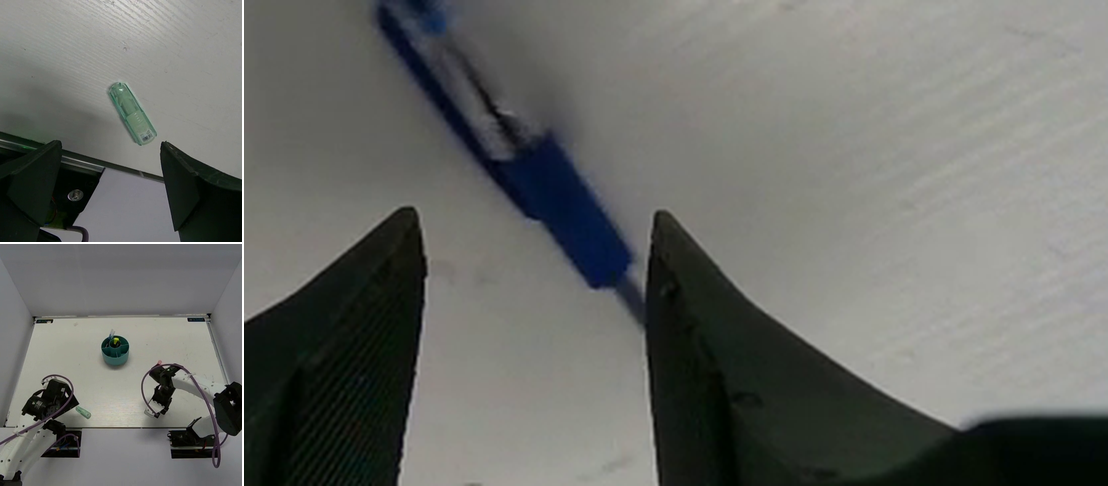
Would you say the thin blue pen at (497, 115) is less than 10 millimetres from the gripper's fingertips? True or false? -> False
